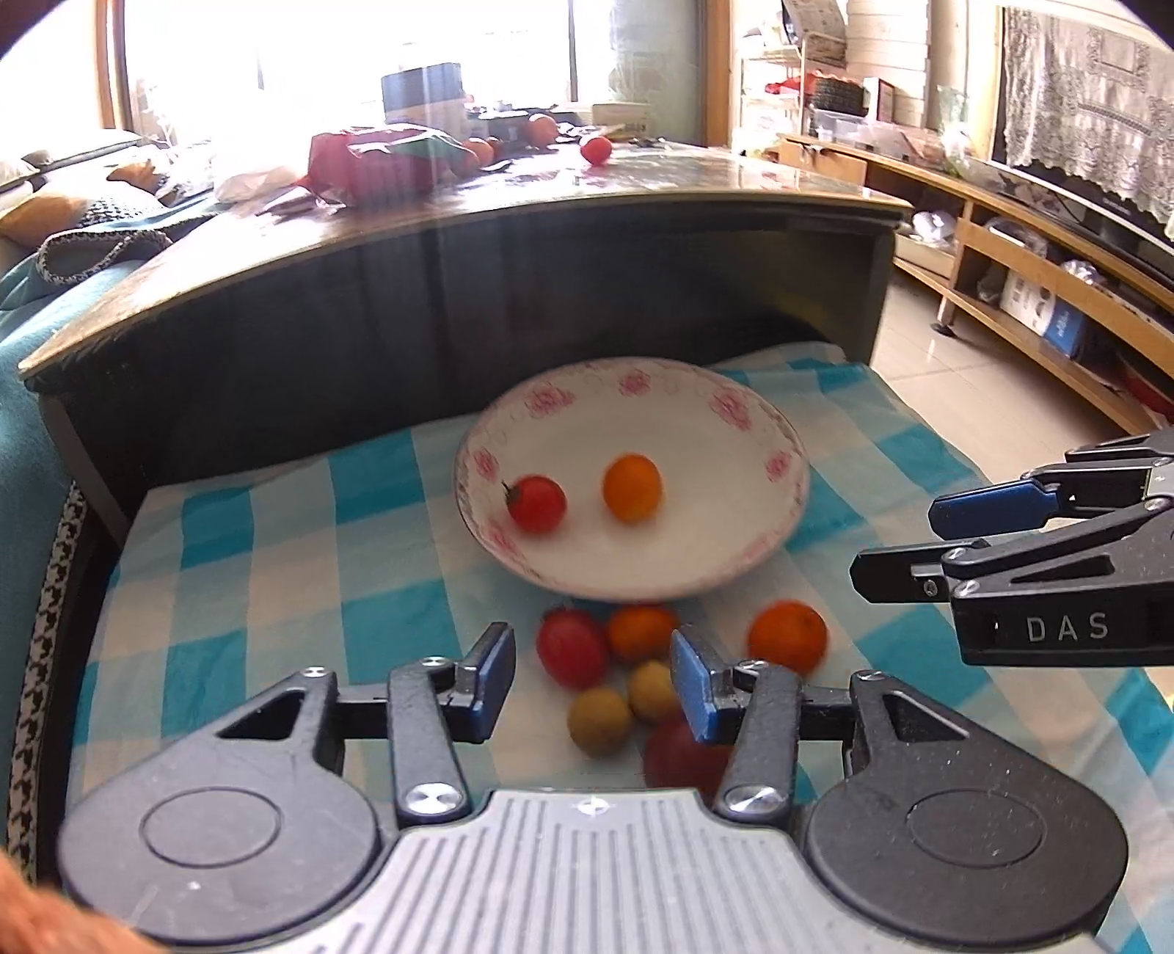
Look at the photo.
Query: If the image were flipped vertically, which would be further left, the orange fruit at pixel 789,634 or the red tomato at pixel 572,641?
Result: the red tomato
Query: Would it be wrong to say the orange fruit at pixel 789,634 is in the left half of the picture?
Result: yes
